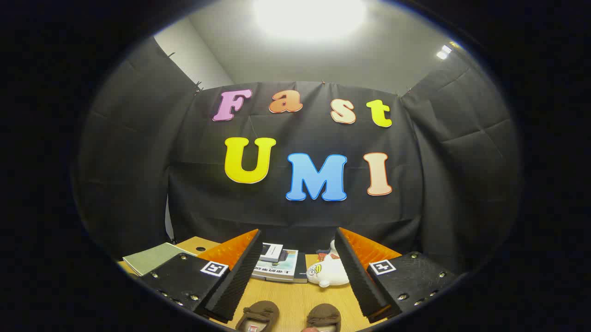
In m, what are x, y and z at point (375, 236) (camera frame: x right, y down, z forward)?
(0.483, 0.474, 0.795)

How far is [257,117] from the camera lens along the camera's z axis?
95.0 centimetres

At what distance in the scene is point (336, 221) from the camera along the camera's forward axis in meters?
0.85

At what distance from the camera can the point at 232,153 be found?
2.962 feet

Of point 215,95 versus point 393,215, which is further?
point 215,95

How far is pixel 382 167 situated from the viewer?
0.88m

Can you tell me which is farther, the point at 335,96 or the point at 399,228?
the point at 335,96

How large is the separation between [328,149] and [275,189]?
42.5 cm

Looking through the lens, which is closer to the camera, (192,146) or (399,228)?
(399,228)

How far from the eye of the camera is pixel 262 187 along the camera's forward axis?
87.8cm

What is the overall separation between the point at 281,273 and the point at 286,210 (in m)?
0.47

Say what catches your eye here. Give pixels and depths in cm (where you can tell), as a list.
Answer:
- white plush toy [329,272]: 41.2 cm
- green notebook [150,258]
- wooden table [295,297]

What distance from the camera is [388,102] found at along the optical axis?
38.42 inches

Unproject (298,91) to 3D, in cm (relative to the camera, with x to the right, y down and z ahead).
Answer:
(-0.9, -68.9, 98.3)

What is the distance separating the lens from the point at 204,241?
72.5 cm

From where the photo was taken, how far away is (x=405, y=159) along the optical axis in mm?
871

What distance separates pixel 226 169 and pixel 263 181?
10.36 inches

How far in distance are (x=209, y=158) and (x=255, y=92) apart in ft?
2.17
